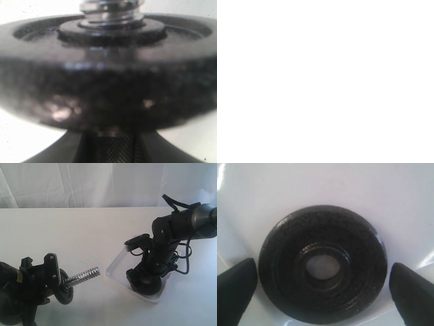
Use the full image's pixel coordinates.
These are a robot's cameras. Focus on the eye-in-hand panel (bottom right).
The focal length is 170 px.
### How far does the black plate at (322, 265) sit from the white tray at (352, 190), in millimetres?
I'd say 57 millimetres.

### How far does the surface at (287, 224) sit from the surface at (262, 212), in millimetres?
I'd say 23 millimetres.

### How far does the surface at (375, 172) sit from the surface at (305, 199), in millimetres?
I'd say 50 millimetres.

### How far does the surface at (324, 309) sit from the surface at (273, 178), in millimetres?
I'd say 97 millimetres.

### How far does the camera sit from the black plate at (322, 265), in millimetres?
Roughly 122 millimetres from the viewpoint.

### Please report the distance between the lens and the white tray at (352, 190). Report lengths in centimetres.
About 11.4 centimetres.

